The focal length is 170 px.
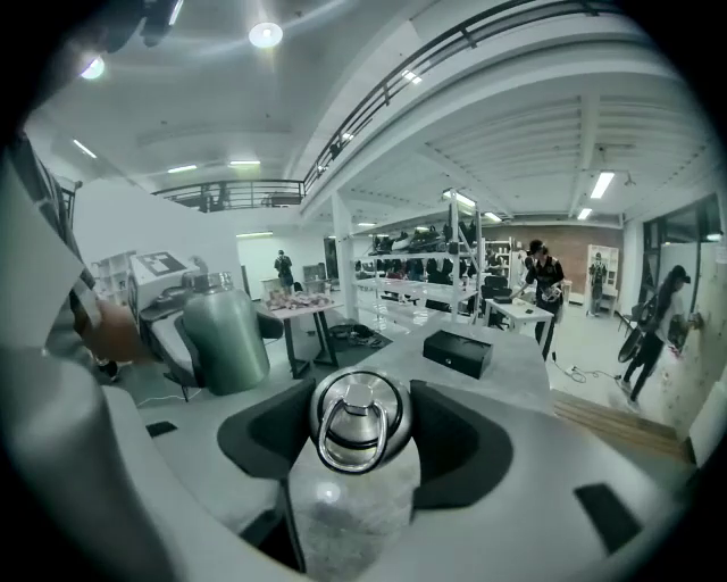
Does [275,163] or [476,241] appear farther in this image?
[275,163]

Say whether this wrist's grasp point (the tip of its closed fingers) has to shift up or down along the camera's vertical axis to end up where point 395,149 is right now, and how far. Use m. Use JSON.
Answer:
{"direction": "up", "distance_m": 1.697}

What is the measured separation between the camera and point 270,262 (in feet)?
17.628

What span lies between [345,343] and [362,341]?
25.5cm

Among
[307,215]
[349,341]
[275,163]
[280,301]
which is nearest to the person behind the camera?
[280,301]

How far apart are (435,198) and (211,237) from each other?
5.066 metres

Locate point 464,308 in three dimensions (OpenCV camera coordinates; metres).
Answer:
(1.516, 0.166, 2.389)

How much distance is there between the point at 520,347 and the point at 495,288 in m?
2.303

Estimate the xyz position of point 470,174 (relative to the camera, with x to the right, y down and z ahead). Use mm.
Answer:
(1915, -2210, 2398)

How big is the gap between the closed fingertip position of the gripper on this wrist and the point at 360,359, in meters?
2.016

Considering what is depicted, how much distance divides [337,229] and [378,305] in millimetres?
1556

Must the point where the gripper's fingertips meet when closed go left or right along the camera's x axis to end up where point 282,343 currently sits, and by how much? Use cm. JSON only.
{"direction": "left", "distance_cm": 128.7}

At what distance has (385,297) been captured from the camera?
342.4cm

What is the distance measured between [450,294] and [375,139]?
2.039 metres

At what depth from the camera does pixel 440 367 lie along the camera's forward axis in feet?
2.006

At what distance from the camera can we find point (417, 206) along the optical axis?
4.359m

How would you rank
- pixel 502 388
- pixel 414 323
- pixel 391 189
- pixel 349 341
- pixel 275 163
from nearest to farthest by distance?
pixel 502 388
pixel 414 323
pixel 349 341
pixel 391 189
pixel 275 163

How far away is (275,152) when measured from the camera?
4.349 meters

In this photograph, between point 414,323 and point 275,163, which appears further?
point 275,163

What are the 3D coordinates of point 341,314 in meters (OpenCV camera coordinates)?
(-0.490, 0.362, 3.688)

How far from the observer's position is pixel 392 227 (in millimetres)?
2321

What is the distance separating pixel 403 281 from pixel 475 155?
7.300 feet

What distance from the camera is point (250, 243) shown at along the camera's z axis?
16.037 ft

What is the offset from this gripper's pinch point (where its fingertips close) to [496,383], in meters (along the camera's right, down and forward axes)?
(0.462, 0.241, 0.359)

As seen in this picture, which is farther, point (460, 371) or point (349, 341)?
point (349, 341)

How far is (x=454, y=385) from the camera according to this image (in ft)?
1.649

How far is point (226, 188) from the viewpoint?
11.934ft
